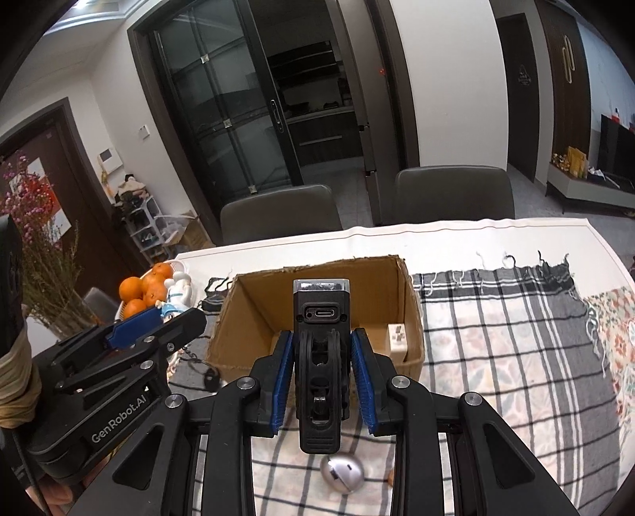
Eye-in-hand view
Question: So how much further back is point x=400, y=129 than point x=453, y=170, then in centimetres?
Answer: 63.1 centimetres.

Question: Which sits further from the lens, point x=130, y=214 or point x=504, y=242?
Answer: Point x=130, y=214.

Question: What is the depth value of point x=328, y=457 in centimetres?
Answer: 24.3 centimetres.

Question: Can you see whether point x=291, y=158 or point x=219, y=443 is farther from the camera?
Answer: Point x=291, y=158.

Question: What is the distance between point x=453, y=170 and point x=400, y=129, measured point to point in centimetres?
Answer: 84.5 centimetres.

